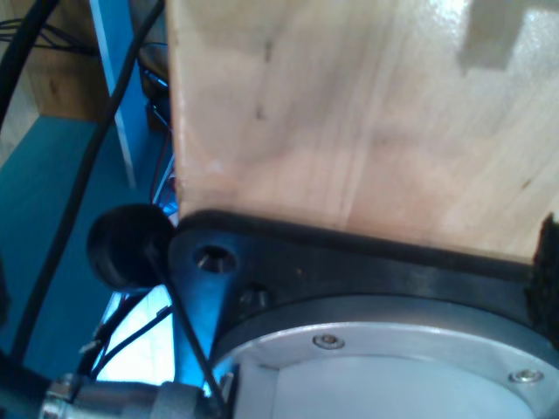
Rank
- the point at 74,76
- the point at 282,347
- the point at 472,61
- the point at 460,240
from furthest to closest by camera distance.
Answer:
the point at 74,76 → the point at 282,347 → the point at 460,240 → the point at 472,61

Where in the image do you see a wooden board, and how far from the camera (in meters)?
(367, 113), 0.101 meters

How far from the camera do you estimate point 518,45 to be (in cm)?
8.9

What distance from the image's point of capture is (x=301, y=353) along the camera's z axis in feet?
0.485

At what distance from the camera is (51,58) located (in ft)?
2.722

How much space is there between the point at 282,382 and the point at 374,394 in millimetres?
27

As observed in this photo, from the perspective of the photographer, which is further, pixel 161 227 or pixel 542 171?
pixel 161 227

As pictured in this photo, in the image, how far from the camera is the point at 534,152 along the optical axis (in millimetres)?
103

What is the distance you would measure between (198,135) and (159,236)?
0.038m

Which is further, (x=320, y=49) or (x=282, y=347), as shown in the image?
(x=282, y=347)

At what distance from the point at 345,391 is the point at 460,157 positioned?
67 mm

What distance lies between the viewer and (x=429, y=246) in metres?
0.125

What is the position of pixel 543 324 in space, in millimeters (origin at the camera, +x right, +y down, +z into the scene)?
(63, 26, 127)

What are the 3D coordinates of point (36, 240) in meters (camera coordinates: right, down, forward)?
(-0.368, 0.042, 0.818)

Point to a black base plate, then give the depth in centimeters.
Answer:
(349, 261), 12.4 centimeters

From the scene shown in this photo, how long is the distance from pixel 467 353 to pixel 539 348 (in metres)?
0.018

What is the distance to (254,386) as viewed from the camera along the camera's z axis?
151 mm

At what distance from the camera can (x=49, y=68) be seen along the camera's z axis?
84.7 cm

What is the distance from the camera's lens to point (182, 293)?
0.142 m
